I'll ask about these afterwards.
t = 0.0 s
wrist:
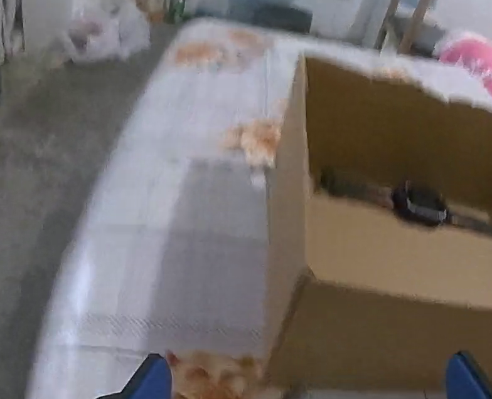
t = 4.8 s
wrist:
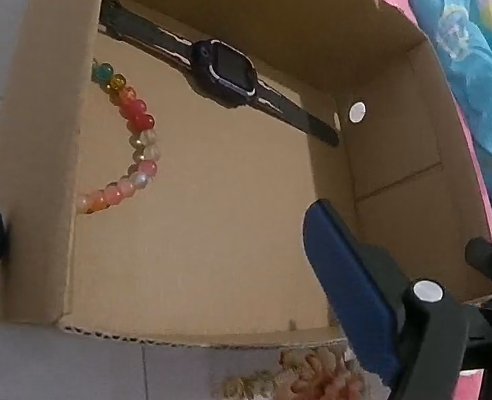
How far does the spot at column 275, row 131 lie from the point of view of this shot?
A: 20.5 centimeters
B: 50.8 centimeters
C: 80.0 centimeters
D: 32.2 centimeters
D

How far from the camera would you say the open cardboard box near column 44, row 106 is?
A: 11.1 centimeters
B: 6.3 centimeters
A

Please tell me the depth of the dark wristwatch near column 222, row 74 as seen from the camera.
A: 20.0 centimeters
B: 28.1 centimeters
B

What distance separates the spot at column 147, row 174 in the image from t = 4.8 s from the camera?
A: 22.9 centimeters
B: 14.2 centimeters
A

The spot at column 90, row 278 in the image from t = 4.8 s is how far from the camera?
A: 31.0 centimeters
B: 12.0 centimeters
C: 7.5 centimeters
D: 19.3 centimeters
D

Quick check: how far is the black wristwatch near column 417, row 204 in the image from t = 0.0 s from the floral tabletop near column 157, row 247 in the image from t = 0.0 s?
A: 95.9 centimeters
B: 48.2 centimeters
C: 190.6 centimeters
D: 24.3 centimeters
D

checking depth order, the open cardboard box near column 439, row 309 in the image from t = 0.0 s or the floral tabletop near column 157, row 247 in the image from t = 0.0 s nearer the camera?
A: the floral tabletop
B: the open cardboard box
B

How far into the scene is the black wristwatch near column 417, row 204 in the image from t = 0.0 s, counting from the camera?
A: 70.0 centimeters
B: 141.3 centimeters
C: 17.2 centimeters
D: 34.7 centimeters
D

